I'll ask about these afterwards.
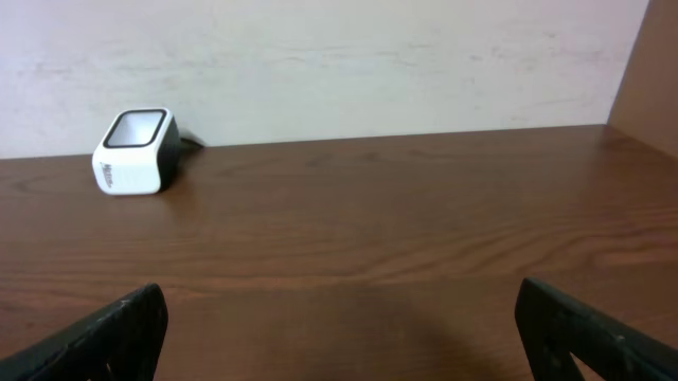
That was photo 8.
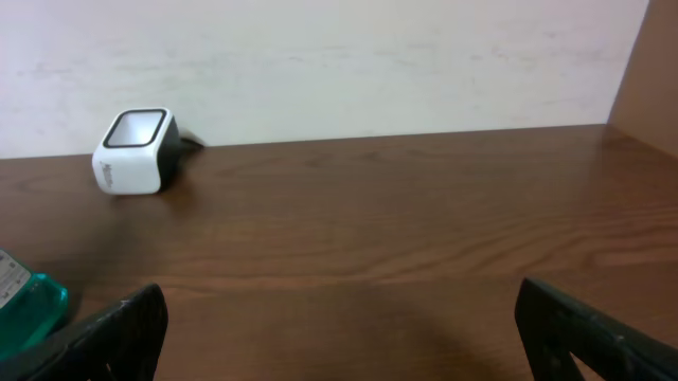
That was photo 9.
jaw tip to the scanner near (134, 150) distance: 446 millimetres
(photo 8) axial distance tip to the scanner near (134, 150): 352 millimetres
